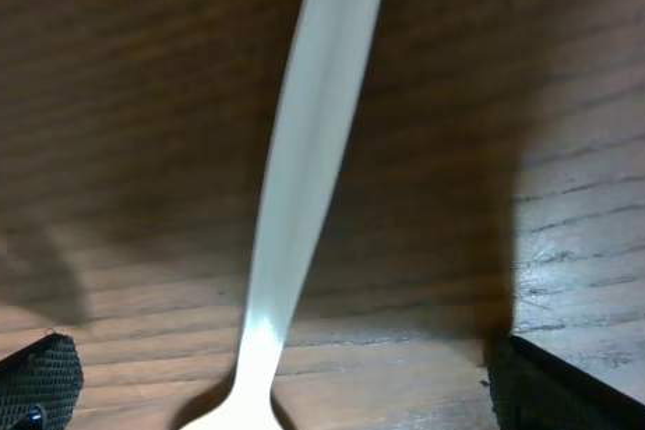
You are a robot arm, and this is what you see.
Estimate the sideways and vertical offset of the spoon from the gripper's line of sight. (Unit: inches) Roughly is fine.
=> 0 inches to the right, then 3 inches up
